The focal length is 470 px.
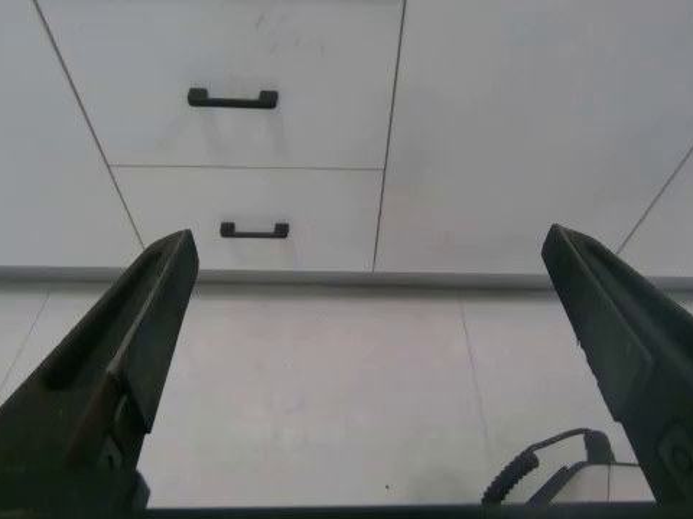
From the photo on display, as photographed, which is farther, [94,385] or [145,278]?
[145,278]

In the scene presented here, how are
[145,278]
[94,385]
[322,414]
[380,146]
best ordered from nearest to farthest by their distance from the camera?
[94,385], [145,278], [380,146], [322,414]

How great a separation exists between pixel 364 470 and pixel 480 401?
226 mm

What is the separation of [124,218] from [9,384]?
358 mm

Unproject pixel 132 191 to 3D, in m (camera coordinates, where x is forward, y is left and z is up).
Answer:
(0.665, 0.303, 0.097)

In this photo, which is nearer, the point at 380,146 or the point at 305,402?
the point at 380,146

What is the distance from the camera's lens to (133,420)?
8.6cm

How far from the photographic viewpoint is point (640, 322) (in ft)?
0.30

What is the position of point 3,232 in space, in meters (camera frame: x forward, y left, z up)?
(0.724, 0.534, 0.042)

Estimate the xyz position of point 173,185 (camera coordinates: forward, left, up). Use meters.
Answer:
(0.660, 0.241, 0.104)

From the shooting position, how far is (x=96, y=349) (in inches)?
3.36

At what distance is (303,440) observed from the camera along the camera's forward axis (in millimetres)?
741

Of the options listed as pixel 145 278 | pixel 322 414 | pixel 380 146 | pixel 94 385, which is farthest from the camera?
pixel 322 414

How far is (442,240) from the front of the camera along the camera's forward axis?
75.7 cm

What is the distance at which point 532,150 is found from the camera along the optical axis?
0.62 metres

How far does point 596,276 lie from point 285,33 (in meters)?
0.48

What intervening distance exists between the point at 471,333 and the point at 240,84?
0.59 m

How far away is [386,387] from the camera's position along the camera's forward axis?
0.80 m

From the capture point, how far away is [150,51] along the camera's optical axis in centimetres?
51.3

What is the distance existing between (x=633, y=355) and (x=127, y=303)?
0.327ft

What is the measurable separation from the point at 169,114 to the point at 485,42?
0.37 meters

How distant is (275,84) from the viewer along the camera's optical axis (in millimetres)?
546
